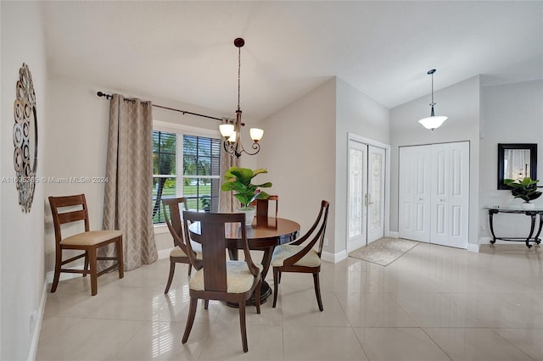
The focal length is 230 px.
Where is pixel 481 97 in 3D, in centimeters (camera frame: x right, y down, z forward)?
(406, -160, 453)

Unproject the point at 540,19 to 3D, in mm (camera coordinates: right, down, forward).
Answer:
(3369, -2011, 2934)

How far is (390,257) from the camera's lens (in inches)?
154

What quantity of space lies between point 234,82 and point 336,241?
2839 millimetres

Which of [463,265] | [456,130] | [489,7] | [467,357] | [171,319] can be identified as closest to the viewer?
[467,357]

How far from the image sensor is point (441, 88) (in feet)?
15.1

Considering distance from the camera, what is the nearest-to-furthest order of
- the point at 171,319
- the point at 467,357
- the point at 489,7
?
the point at 467,357 → the point at 171,319 → the point at 489,7

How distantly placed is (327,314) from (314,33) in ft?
9.67

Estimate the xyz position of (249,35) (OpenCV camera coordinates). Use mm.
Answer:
(-242, -1567, 2525)

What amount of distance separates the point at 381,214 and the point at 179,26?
4.93 metres

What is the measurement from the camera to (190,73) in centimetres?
307

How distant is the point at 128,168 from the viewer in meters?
3.19

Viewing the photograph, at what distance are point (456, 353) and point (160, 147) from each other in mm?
4095

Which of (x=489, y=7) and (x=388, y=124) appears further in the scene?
(x=388, y=124)

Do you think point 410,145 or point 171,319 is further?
point 410,145

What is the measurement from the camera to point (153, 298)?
245 cm

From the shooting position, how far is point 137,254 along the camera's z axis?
3.24 meters

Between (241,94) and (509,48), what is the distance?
410 centimetres

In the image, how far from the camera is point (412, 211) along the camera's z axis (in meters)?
4.98

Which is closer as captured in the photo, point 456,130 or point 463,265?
point 463,265

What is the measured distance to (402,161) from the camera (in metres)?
5.12

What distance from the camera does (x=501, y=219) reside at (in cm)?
482

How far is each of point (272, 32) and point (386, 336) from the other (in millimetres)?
3076
